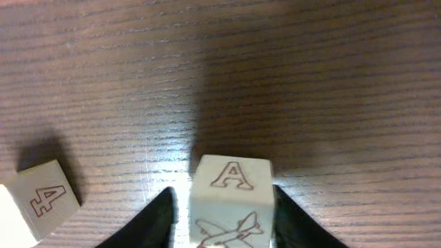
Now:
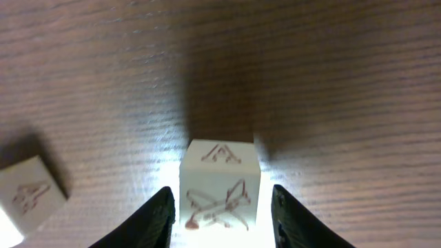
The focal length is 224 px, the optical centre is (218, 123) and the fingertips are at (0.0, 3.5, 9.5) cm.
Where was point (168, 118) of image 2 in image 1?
[188, 127]
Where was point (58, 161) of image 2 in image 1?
[75, 165]
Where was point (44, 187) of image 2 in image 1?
[60, 191]
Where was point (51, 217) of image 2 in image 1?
[64, 223]
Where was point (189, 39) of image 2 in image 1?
[215, 50]
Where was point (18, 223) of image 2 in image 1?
[33, 226]
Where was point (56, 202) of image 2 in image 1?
[70, 208]
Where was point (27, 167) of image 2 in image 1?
[45, 170]
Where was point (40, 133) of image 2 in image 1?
[62, 137]
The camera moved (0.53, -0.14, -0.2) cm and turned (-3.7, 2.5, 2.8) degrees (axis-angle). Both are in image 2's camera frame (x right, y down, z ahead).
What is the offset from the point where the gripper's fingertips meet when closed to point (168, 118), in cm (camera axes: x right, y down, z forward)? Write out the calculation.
Same point in image 1: (188, 127)
Lens distortion: small
Corrected for the turn = (188, 127) rotated by (3.7, -2.5, -2.8) degrees = (178, 114)
Parallax in x = 178 − 168 = 10 px
Pixels from centre = 178 − 218 = -40 px
Depth = (focal length × move right − pixels from centre × move ahead) / parallax = (224 × 0.53 − (-40) × (-0.2)) / 10 = (118.72 − 8) / 10 = 110.72 / 10 = 11.1 cm
Right of the camera = (x − centre x) × depth / focal length = (168 − 218) × 11.1 / 224 = -2.5 cm
Down from the camera = (y − centre y) × depth / focal length = (118 − 123) × 11.1 / 224 = -0.2 cm
From the fingertips = (right, down, depth) − fingertips = (-2.5, -0.2, 11.1) − (0.0, 3.5, 9.5) = (-2.5, -3.7, 1.6) cm
Would the fingertips close on that exact spot? no
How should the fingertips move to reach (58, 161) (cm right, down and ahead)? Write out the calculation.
Same point in image 1: (75, 165)
Lens distortion: small
Corrected for the turn = (75, 165) rotated by (3.7, -2.5, -2.8) degrees = (64, 158)
Parallax in x = 64 − 58 = 6 px, too small to triangulate
Estimated depth ≈ 11.8 cm
Right of the camera = (x − centre x) × depth / focal length = (58 − 218) × 11.8 / 224 = -8.4 cm
Down from the camera = (y − centre y) × depth / focal length = (161 − 123) × 11.8 / 224 = 2.0 cm
From the fingertips = (right, down, depth) − fingertips = (-8.4, 2.0, 11.8) − (0.0, 3.5, 9.5) = (-8.4, -1.5, 2.3) cm
Would the fingertips close on that exact spot? no
